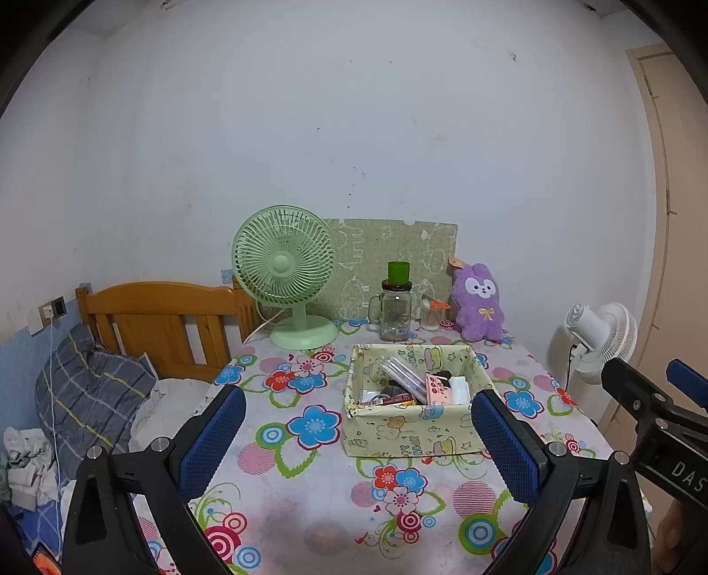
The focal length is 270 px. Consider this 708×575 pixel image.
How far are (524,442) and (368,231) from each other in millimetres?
687

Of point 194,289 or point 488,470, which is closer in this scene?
point 488,470

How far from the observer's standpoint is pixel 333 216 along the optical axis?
2.269ft

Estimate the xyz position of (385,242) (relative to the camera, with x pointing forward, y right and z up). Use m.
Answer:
(0.716, 0.077, 0.180)

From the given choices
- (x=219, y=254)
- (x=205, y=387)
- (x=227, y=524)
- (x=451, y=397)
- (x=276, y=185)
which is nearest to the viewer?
(x=227, y=524)

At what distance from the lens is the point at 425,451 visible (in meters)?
0.315

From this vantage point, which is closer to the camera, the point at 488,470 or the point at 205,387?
the point at 488,470

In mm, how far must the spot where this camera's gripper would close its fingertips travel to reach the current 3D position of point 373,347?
299

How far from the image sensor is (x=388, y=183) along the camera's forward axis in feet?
2.163

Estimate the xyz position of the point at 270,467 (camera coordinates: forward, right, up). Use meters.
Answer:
(0.305, -0.115, -0.210)

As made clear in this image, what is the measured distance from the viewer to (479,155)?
24.37 inches

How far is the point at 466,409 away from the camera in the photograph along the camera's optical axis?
285 millimetres

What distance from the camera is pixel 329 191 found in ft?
2.190

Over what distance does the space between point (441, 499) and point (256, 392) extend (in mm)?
354

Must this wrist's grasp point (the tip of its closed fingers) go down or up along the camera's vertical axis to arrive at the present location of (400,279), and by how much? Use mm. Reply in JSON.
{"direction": "up", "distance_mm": 102}

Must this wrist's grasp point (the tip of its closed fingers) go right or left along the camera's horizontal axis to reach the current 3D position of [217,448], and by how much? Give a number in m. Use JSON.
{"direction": "left", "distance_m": 0.051}

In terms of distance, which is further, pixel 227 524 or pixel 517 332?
pixel 517 332

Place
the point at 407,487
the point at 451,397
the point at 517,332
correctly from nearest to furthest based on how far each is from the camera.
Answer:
the point at 407,487 < the point at 451,397 < the point at 517,332

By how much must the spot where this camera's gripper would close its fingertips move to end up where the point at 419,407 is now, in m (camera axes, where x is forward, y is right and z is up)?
(0.157, 0.070, -0.075)

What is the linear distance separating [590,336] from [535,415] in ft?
1.612

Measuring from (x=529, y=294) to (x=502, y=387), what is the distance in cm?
45.3

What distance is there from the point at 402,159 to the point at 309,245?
0.370 m

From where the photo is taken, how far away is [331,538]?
0.700 feet

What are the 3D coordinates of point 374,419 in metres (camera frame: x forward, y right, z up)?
(0.292, 0.020, -0.126)

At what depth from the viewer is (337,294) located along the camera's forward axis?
0.767 metres

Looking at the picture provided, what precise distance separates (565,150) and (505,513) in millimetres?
987

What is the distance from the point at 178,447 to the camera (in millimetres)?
65
